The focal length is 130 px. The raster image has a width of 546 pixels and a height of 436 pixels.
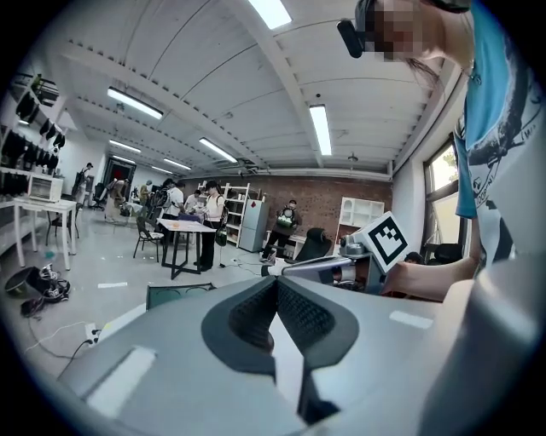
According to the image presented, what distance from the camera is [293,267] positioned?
18.2 centimetres

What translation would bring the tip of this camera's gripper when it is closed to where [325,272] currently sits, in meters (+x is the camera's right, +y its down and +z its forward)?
(0.065, 0.028, 0.056)

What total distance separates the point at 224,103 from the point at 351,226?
12.098 ft

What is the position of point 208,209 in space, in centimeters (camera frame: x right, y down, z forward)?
(-108.2, -9.4, 200.7)

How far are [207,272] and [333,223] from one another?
3.048m

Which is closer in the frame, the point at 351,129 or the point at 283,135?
the point at 351,129

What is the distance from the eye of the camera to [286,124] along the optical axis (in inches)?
87.06

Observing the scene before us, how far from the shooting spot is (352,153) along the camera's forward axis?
2163 millimetres

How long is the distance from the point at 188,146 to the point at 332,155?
14.198 ft

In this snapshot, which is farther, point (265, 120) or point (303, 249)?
point (265, 120)

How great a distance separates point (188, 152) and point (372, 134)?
17.396ft

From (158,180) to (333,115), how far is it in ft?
23.231

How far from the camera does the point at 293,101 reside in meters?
1.407

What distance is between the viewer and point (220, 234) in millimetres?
2069

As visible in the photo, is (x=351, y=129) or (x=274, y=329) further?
(x=351, y=129)

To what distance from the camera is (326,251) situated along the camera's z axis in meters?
1.380

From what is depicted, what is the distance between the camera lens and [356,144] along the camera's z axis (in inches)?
87.44

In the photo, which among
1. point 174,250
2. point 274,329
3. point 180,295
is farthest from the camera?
point 174,250

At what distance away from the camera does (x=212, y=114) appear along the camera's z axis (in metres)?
2.055

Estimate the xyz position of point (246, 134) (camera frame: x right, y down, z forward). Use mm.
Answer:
(-644, -1907, 2683)

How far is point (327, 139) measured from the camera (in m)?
1.872

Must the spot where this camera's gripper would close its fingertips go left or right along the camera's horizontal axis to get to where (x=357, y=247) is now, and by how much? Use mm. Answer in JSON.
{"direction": "right", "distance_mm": 115}

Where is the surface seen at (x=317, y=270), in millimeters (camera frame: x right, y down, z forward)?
(62, 78, 168)

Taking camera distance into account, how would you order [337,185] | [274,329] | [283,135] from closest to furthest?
1. [274,329]
2. [283,135]
3. [337,185]

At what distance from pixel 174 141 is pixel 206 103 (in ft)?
7.852

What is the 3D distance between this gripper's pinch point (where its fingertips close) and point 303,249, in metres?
1.749

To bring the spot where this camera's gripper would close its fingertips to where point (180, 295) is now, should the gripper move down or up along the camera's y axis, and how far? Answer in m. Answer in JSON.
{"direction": "down", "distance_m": 0.214}
